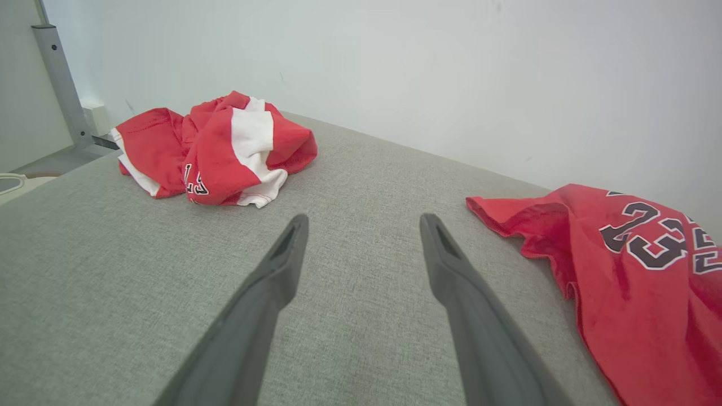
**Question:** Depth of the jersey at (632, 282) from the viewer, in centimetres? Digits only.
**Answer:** 24.6

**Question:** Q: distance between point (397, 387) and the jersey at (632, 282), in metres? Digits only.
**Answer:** 0.252

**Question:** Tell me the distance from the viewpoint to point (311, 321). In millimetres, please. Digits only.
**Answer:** 188

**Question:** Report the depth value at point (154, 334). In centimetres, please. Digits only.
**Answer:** 16.6

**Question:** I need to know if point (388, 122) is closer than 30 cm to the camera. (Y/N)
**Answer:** N.

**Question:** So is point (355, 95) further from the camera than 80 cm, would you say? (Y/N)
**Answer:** N.

